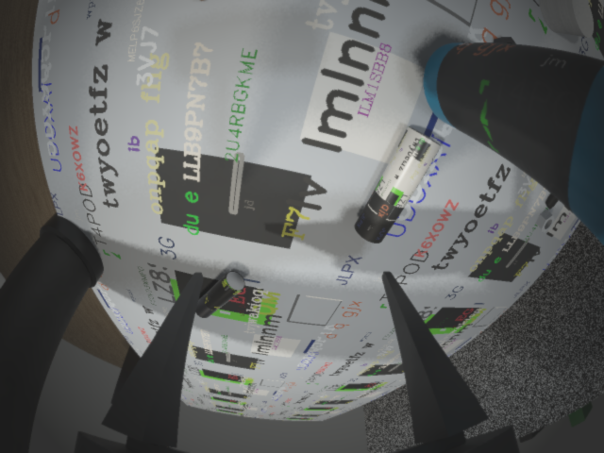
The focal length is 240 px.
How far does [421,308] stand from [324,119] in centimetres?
21.8

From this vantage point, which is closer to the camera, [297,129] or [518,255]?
[297,129]

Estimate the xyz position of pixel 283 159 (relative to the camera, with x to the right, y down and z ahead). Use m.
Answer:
(-0.010, -0.038, 0.132)

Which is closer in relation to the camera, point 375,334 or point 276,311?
point 276,311

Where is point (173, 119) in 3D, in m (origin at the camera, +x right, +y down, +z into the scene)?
(-0.073, -0.061, 0.113)

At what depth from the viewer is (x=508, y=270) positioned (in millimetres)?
199

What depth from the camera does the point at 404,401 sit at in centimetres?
67.0

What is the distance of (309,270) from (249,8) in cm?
17.9

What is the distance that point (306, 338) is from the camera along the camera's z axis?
26.0 centimetres

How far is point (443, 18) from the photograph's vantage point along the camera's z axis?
3.01 inches

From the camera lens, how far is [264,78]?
10.4 cm

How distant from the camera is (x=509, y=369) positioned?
13.54 inches

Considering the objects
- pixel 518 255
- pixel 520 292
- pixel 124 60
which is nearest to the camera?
pixel 124 60

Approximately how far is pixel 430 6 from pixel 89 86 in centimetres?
20.6

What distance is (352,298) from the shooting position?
211 mm

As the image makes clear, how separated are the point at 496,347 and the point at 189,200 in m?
0.70

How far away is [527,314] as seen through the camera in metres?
0.35
